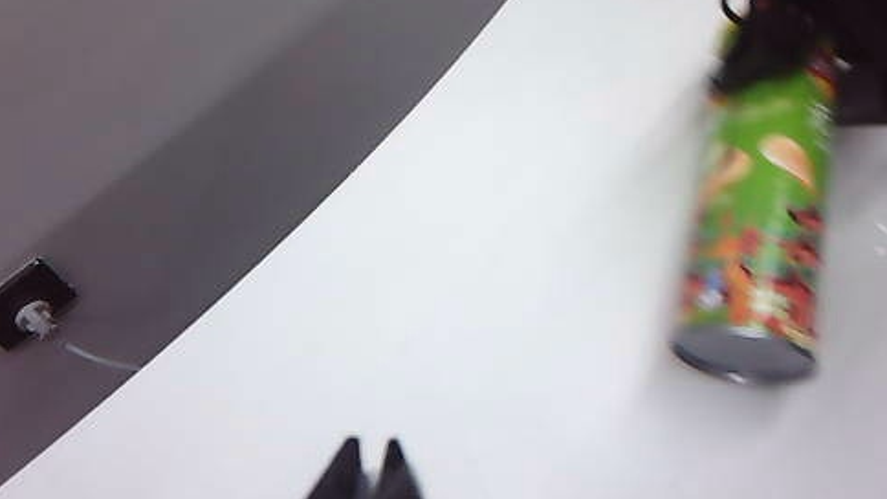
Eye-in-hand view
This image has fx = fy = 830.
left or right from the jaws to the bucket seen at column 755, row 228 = right
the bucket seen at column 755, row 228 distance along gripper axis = 28 cm
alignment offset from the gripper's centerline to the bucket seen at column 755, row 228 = 16 cm to the right, 16 cm down
